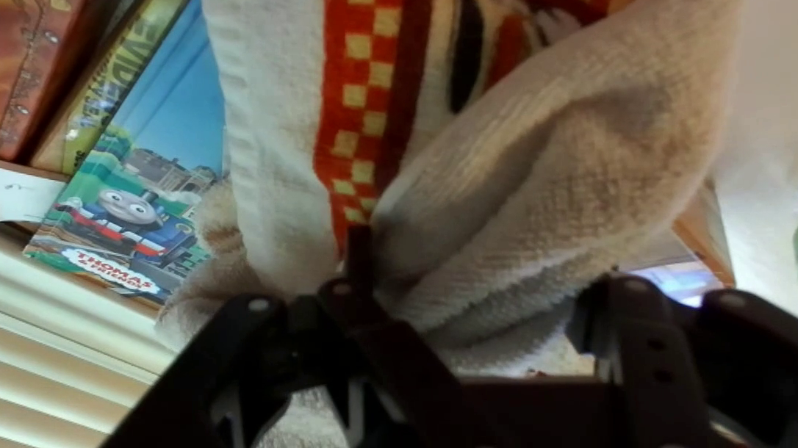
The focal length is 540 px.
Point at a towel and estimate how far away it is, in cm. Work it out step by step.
Location: (475, 63)
Endpoints: (226, 110), (710, 158)
Span in pixels = sqrt((710 - 226)^2 + (158 - 110)^2) = 486 px
Physical span ≈ 12.2 cm
Distance from the camera = focal length * physical span / span in pixels = 540 * 12.2 / 486 = 13.6 cm
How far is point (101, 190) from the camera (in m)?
0.25
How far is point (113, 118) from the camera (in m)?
0.21
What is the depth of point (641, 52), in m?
0.11
